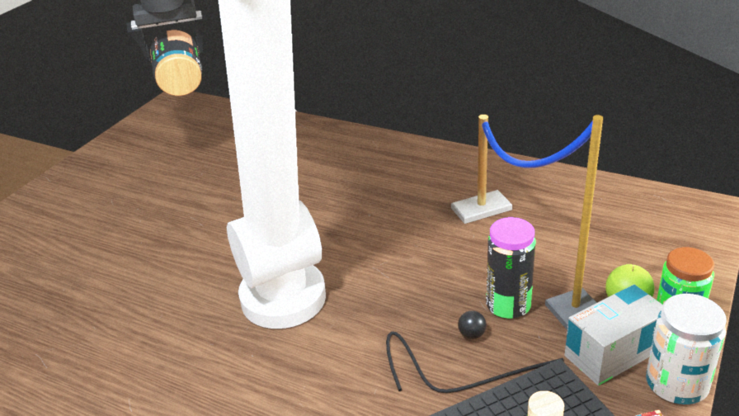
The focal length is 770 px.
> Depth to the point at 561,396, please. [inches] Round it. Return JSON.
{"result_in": 41}
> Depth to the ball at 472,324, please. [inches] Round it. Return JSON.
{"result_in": 45}
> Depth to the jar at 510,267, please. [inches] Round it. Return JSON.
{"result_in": 45}
